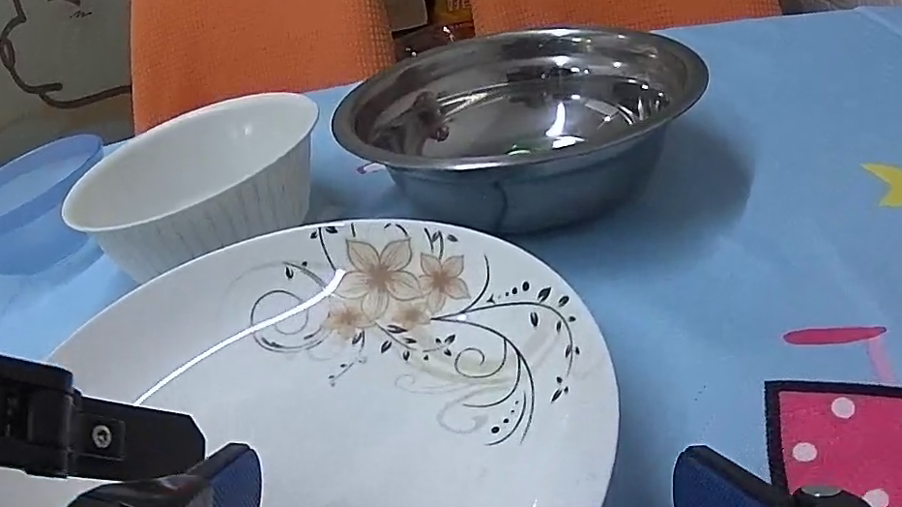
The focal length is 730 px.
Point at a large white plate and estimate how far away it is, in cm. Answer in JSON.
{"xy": [421, 387], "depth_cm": 20.2}
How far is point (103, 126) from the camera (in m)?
1.468
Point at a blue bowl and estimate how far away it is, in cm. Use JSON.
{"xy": [7, 222], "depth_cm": 29.2}
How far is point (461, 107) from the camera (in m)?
0.311
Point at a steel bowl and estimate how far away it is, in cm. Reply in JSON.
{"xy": [517, 130], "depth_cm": 30.6}
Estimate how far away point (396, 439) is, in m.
0.191
